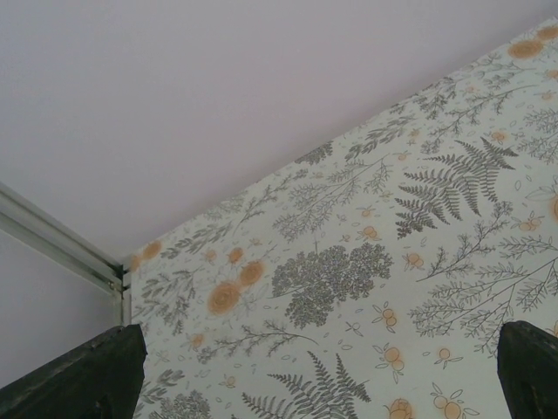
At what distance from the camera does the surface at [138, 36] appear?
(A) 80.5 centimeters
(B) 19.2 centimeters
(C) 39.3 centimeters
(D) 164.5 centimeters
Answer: C
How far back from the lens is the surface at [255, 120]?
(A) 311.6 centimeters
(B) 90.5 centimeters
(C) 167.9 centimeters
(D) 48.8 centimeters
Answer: D
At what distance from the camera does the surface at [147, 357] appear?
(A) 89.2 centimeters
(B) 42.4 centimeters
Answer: B
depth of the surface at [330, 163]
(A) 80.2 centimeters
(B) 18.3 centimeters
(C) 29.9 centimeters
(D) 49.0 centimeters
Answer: D
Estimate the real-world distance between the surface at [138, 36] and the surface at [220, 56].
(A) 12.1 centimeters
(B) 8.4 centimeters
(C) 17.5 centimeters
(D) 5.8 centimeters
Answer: B
